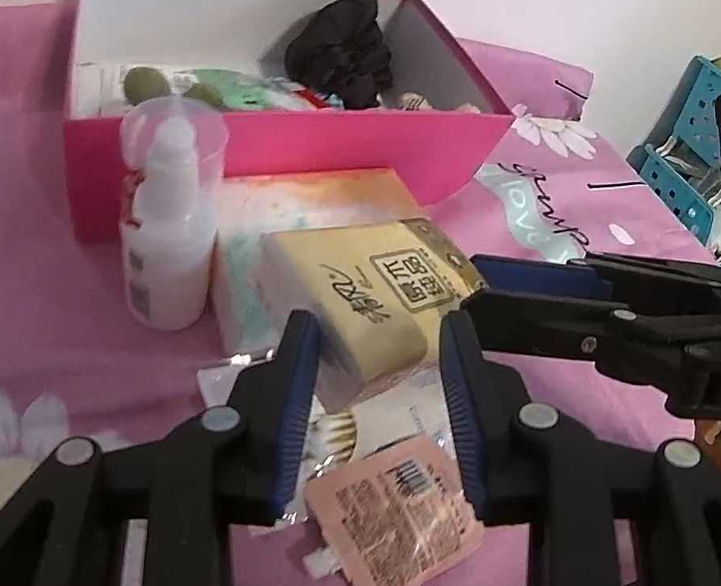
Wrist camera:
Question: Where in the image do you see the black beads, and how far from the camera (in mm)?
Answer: not in this picture

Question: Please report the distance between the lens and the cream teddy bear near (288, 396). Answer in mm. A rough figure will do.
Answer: not in view

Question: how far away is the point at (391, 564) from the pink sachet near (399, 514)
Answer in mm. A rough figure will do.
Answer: 25

